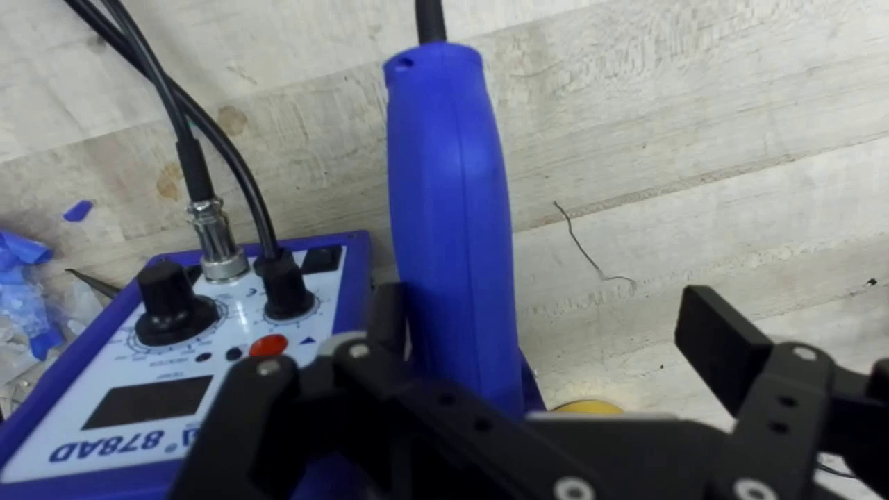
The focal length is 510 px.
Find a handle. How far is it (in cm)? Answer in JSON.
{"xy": [451, 209], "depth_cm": 14.1}
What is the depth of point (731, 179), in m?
0.252
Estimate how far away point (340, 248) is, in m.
0.223
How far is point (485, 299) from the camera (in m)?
0.148
